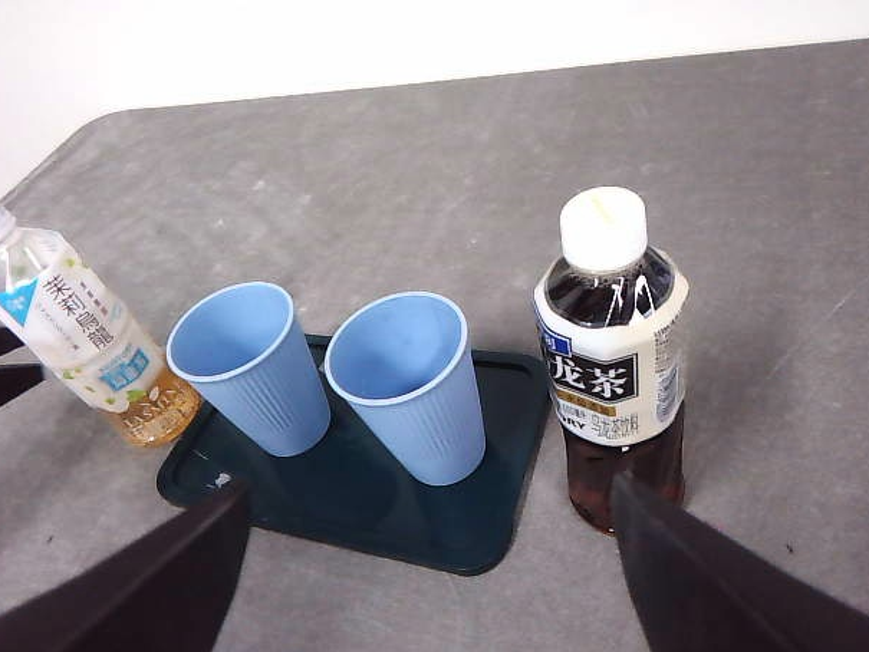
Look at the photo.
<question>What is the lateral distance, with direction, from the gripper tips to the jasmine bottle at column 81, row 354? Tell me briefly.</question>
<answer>I'd say 22.8 cm to the left.</answer>
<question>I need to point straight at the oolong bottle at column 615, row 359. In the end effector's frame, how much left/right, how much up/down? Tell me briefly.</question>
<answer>Shift 7.1 cm to the right and 2.5 cm down.</answer>
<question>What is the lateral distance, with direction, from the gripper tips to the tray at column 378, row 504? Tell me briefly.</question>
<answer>I'd say 3.4 cm to the left.</answer>
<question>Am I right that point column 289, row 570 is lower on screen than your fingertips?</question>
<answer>Yes.</answer>
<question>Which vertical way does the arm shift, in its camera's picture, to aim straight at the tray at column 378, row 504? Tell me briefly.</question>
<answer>Direction: down.</answer>
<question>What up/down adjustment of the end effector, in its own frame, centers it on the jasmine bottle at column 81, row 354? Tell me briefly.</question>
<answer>Move the gripper 8.8 cm down.</answer>
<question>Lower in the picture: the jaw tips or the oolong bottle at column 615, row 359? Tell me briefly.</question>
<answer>The jaw tips are lower in the picture.</answer>
